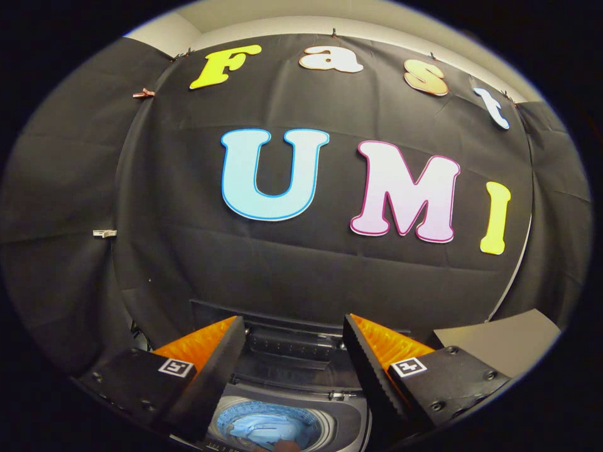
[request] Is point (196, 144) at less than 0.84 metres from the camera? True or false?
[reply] true
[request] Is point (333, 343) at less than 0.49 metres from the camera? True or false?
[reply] true
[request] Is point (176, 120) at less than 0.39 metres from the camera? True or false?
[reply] false
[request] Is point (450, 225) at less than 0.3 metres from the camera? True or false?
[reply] false
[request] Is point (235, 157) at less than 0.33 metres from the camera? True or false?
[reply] false
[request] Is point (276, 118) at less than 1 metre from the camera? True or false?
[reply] true
